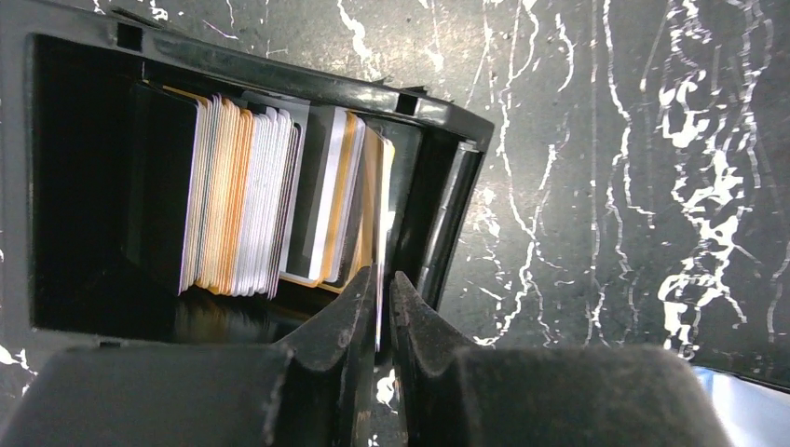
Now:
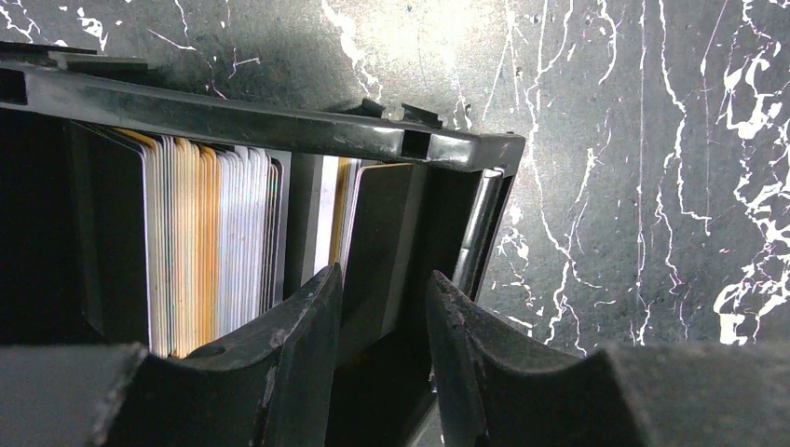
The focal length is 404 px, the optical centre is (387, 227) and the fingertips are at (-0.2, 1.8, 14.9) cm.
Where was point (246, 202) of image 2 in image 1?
[271, 159]
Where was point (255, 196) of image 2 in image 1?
[278, 154]
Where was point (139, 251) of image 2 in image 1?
[182, 199]
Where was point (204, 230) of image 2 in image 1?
[235, 183]
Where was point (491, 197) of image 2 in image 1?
[466, 169]
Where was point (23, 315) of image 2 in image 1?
[75, 242]
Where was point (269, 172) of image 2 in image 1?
[291, 134]
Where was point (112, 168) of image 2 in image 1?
[169, 119]
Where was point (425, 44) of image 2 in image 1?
[419, 48]
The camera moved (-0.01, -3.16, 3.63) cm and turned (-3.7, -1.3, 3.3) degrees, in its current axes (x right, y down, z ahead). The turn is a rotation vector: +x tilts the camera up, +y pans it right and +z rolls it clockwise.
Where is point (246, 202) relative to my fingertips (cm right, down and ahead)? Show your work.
In image 1: (271, 159)
Lens distortion: small
Corrected for the turn = (271, 159) rotated by (3.7, 1.3, -3.3) degrees = (275, 139)
Parallax in y = 139 - 202 = -63 px
Pixels from centre = 139 - 227 = -88 px
Depth = (focal length · move down - pixels from centre · move ahead) / parallax = (404 · (-3.16) - (-88) · 3.63) / (-63) = (-1276.64 - (-319.44)) / (-63) = -957.2 / (-63) = 15.2 cm
Right of the camera = (x - centre x) · depth / focal length = (246 - 387) · 15.2 / 404 = -5.3 cm
Down from the camera = (y - centre y) · depth / focal length = (202 - 227) · 15.2 / 404 = -0.9 cm
From the fingertips = (right, down, depth) - fingertips = (-5.3, -0.9, 15.2) - (-0.2, 1.8, 14.9) = (-5.1, -2.7, 0.3) cm
Between the fingers? no
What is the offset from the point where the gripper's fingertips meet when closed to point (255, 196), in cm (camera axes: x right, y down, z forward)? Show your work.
In image 1: (278, 154)
Lens distortion: small
Corrected for the turn = (278, 154) rotated by (3.7, 1.3, -3.3) degrees = (282, 133)
Parallax in y = 133 - 196 = -63 px
Pixels from centre = 133 - 227 = -94 px
Depth = (focal length · move down - pixels from centre · move ahead) / parallax = (404 · (-3.16) - (-94) · 3.63) / (-63) = (-1276.64 - (-341.22)) / (-63) = -935.42 / (-63) = 14.8 cm
Right of the camera = (x - centre x) · depth / focal length = (255 - 387) · 14.8 / 404 = -4.8 cm
Down from the camera = (y - centre y) · depth / focal length = (196 - 227) · 14.8 / 404 = -1.1 cm
From the fingertips = (right, down, depth) - fingertips = (-4.8, -1.1, 14.8) - (-0.2, 1.8, 14.9) = (-4.6, -2.9, -0.1) cm
Between the fingers? no
